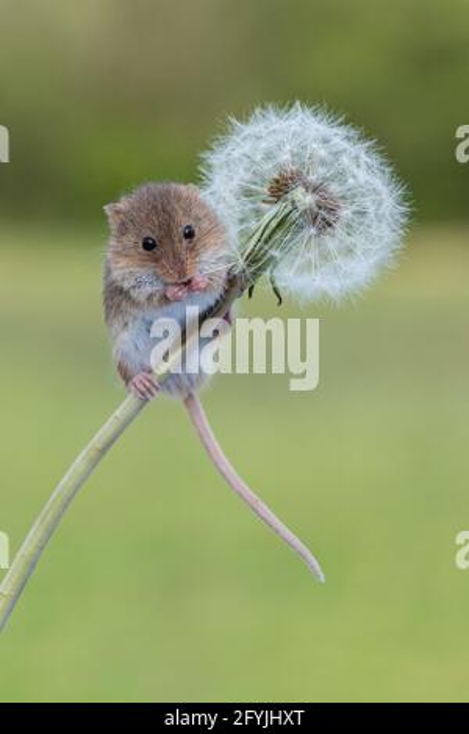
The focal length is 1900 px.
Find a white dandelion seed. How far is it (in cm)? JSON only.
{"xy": [305, 200], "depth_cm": 41.0}
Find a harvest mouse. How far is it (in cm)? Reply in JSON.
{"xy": [164, 286], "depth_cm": 42.3}
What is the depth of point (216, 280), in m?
0.412
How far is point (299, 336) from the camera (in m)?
0.456
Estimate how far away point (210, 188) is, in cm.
42.5
